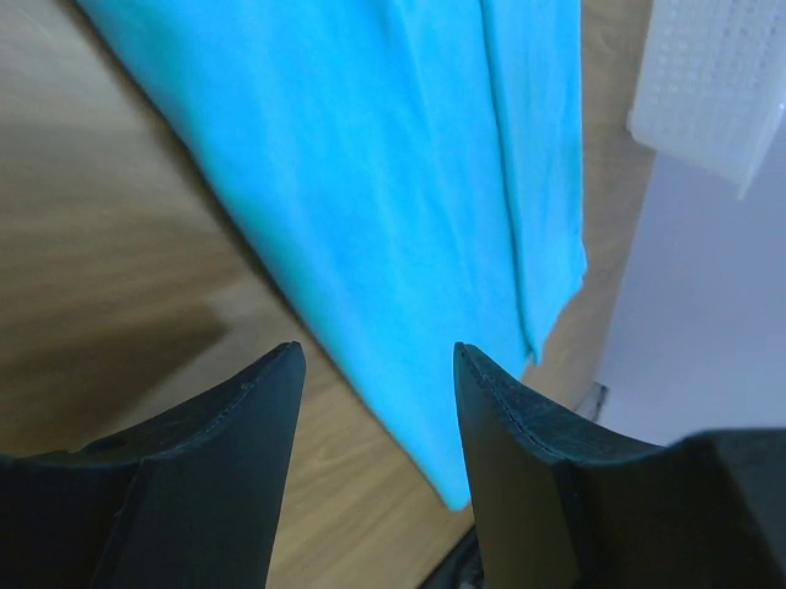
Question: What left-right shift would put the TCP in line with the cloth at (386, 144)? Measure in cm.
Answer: Right: 0.2 cm

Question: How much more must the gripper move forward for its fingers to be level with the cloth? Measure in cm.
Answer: 7.6 cm

